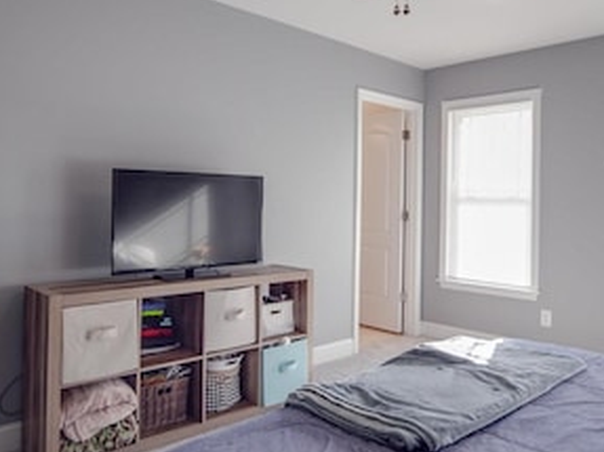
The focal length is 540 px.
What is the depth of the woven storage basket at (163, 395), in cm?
289.5
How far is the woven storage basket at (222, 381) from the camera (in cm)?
309.6
